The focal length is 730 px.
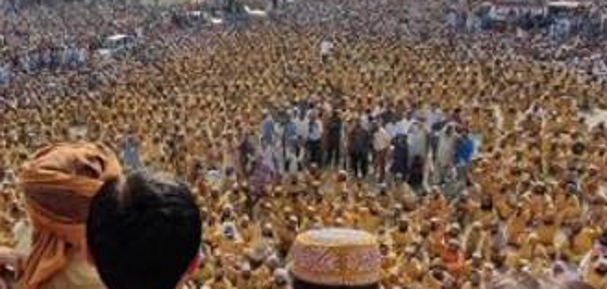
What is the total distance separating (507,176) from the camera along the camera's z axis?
1062cm

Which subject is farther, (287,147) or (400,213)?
(287,147)

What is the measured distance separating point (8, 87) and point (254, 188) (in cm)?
1172

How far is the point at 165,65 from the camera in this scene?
22.5m

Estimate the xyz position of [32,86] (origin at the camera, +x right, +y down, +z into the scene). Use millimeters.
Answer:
(-7672, -1663, 19907)

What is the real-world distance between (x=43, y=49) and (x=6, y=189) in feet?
53.8

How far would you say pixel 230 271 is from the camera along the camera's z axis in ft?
23.6

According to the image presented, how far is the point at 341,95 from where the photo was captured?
1696 cm

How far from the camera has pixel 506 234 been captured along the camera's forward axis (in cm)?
879

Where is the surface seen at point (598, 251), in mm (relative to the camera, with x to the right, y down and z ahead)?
(2864, 1060, 7616)

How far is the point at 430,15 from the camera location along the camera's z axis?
101 ft

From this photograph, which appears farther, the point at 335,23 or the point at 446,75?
the point at 335,23

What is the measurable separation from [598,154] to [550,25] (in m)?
16.6

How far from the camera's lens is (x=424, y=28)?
27207 mm

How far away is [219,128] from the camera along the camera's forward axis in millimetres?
13980

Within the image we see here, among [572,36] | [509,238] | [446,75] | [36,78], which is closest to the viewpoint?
[509,238]

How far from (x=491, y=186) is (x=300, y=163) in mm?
3826

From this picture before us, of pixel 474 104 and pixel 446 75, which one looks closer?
pixel 474 104

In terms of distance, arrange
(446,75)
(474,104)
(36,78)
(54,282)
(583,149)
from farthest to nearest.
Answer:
(36,78) → (446,75) → (474,104) → (583,149) → (54,282)

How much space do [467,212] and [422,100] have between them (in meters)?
5.94

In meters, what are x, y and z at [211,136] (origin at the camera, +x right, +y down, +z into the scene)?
(-1.75, -0.16, 13.68)

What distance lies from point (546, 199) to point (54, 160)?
8240 millimetres

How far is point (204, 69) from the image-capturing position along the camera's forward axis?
68.6 ft
